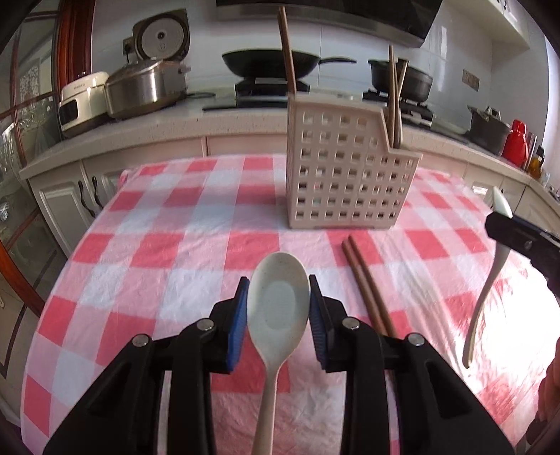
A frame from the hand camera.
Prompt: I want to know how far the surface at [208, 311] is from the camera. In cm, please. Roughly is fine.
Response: 17 centimeters

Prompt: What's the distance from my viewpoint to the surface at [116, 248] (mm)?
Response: 222 millimeters

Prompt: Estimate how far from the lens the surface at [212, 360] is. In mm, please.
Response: 64 millimeters

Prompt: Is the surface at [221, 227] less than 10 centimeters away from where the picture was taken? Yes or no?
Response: no

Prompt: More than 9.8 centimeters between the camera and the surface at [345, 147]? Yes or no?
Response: yes

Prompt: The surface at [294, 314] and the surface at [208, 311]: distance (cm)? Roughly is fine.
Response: 10 centimeters

